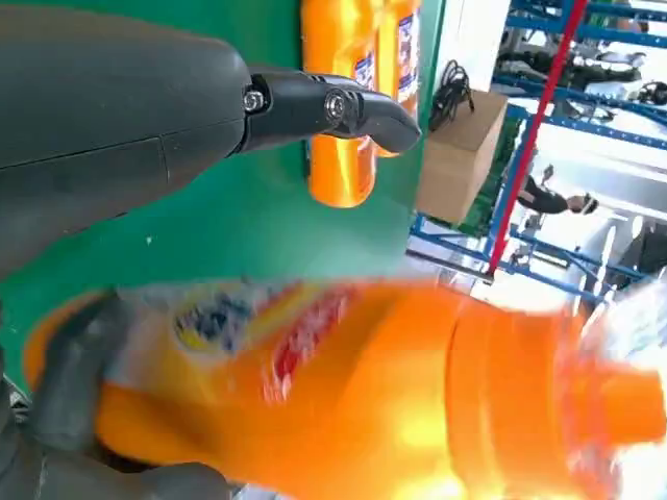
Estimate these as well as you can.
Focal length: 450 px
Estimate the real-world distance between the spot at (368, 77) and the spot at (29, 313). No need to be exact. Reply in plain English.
The Euclidean distance from the spot at (368, 77) to the spot at (29, 313) measures 34 cm.
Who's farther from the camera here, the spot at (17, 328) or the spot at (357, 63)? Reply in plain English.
Between the spot at (357, 63) and the spot at (17, 328), the one that lies farther from the camera is the spot at (357, 63).
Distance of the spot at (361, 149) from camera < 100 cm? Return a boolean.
true
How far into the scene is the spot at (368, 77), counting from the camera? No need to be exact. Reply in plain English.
The z-distance from the camera to the spot at (368, 77) is 42 cm.
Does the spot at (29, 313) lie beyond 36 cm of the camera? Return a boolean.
false
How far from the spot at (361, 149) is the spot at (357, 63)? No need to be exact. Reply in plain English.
The distance separating the spot at (357, 63) and the spot at (361, 149) is roughly 10 cm.
